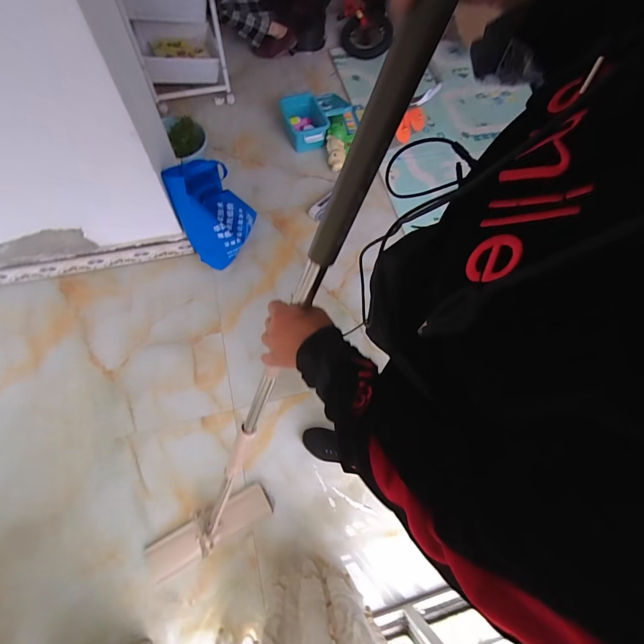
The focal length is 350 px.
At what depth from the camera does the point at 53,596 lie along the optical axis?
0.971 metres

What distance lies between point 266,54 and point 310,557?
261.3cm

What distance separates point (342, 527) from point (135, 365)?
89.4 cm

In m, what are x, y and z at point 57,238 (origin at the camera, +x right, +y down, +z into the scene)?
(-0.943, -0.297, 1.235)

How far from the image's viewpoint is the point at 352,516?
107.2 cm

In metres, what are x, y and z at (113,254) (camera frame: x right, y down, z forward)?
(-0.812, -0.264, 1.351)

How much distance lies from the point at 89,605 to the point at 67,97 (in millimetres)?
1363

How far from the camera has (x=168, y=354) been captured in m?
1.256

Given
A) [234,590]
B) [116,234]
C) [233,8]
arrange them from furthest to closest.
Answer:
[233,8]
[116,234]
[234,590]

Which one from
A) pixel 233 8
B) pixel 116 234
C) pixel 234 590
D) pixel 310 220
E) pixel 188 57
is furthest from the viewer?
pixel 233 8

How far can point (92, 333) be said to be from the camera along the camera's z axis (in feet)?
4.271

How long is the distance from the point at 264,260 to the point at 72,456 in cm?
96.0

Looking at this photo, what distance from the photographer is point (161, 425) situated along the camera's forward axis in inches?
44.97

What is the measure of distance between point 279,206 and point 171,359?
83.3 cm

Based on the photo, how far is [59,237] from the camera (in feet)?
4.052

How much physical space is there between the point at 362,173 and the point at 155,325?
4.107 feet

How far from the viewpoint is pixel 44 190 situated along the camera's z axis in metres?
1.099

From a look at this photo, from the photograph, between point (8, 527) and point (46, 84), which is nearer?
point (46, 84)

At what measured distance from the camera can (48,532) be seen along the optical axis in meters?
1.029

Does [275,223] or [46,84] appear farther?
[275,223]

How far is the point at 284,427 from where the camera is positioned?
3.759 ft

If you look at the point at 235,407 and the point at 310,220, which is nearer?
the point at 235,407

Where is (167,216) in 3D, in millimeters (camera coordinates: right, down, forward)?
(-568, -386, 1274)
